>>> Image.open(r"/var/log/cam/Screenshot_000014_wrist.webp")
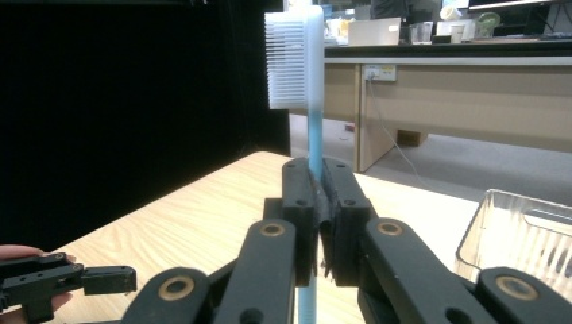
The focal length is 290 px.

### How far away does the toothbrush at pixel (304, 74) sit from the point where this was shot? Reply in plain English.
9.2 cm.

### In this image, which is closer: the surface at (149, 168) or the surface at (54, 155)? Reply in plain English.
It looks like the surface at (54, 155) is nearer.

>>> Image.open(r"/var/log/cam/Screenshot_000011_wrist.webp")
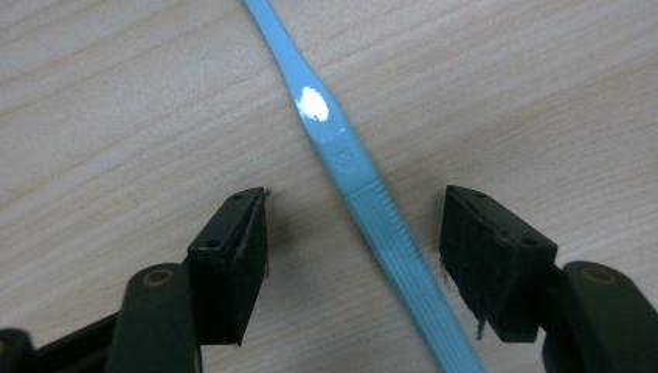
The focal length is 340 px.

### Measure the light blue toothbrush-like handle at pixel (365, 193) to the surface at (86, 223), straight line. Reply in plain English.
That's roughly 9.3 cm.

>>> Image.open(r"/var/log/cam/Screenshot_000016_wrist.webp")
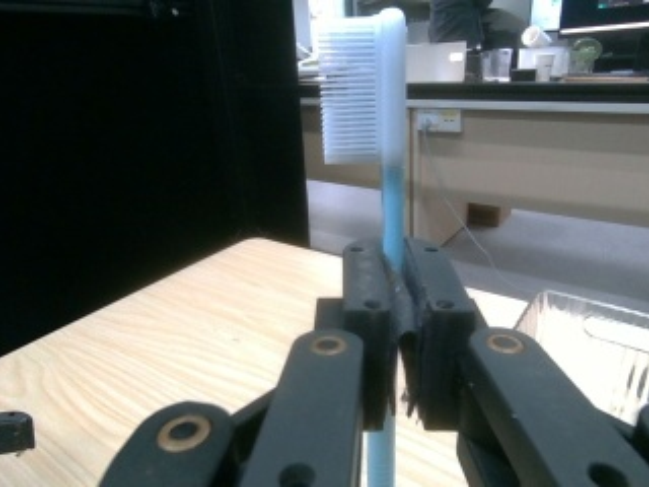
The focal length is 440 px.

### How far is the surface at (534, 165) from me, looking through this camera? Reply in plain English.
Roughly 147.5 cm from the viewpoint.

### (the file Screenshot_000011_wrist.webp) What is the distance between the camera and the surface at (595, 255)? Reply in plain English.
About 11.0 cm from the camera.

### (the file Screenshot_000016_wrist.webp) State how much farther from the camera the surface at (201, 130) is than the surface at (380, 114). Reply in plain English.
The gap is 141.1 cm.

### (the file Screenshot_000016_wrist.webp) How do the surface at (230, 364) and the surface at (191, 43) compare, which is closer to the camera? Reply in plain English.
The nearer one is the surface at (230, 364).

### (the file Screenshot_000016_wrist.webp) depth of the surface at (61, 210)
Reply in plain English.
Looks like 121.9 cm.

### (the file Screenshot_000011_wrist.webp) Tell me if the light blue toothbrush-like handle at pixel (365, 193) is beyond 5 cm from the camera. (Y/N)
Y.

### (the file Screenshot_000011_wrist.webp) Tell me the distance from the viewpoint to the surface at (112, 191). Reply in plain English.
That's 11.0 cm.

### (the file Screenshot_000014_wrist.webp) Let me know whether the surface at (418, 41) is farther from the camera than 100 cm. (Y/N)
Y.

